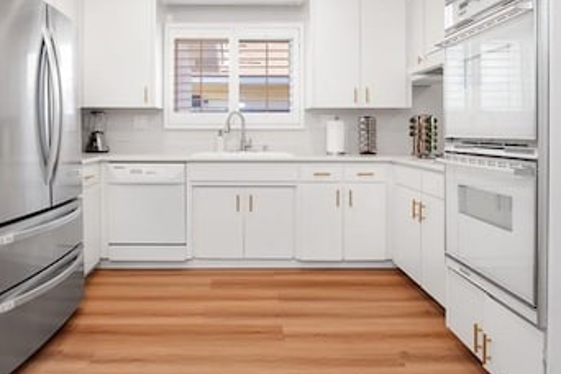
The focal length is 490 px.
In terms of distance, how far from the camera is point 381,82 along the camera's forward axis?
432cm

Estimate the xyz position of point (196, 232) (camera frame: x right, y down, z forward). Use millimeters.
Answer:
(-695, 353, 3995)

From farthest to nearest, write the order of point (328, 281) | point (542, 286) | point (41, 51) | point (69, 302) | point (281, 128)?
1. point (281, 128)
2. point (328, 281)
3. point (69, 302)
4. point (41, 51)
5. point (542, 286)

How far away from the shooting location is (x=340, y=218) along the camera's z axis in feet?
13.3

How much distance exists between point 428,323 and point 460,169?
106 centimetres

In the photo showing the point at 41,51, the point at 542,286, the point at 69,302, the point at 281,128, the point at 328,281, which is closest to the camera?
the point at 542,286

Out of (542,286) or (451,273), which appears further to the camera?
(451,273)

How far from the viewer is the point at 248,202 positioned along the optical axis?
13.1 ft

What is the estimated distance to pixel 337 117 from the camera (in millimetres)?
4630

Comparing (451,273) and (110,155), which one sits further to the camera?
(110,155)

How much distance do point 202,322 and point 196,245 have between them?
1.12 metres

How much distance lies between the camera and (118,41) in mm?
4052

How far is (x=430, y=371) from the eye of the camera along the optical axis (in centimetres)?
245

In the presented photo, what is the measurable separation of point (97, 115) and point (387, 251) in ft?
9.19

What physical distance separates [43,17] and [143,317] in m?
1.80

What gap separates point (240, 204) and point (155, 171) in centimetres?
74

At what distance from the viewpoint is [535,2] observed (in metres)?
1.75

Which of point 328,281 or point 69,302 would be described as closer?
point 69,302

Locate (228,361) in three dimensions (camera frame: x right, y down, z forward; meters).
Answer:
(-0.26, 0.83, 2.47)

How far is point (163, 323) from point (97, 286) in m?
0.91

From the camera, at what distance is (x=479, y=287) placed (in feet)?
7.61

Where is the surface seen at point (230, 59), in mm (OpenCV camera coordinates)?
(-479, -1195, 4497)

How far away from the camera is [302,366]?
245cm
